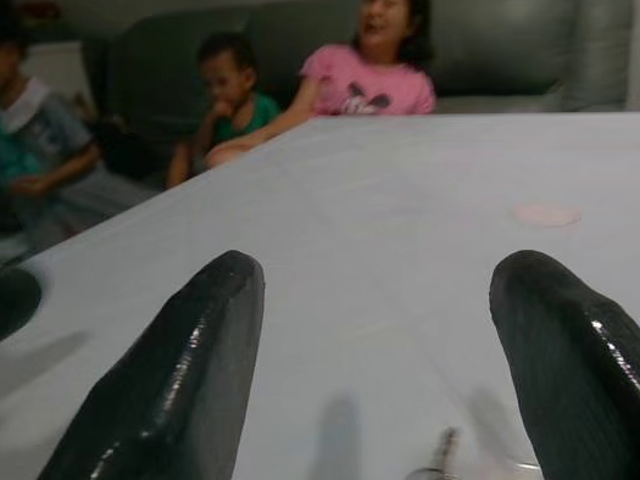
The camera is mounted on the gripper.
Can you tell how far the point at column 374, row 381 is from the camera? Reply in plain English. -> The camera sees the point at column 374, row 381 at a depth of 21.8 centimeters.
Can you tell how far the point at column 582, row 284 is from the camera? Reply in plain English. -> The camera sees the point at column 582, row 284 at a depth of 7.9 centimeters.
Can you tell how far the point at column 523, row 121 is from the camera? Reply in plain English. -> The camera sees the point at column 523, row 121 at a depth of 76.0 centimeters.
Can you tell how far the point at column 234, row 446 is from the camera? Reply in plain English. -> The camera sees the point at column 234, row 446 at a depth of 8.0 centimeters.
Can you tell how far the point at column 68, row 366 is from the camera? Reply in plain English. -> The camera sees the point at column 68, row 366 at a depth of 25.6 centimeters.
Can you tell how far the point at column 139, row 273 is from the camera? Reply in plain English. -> The camera sees the point at column 139, row 273 at a depth of 34.5 centimeters.
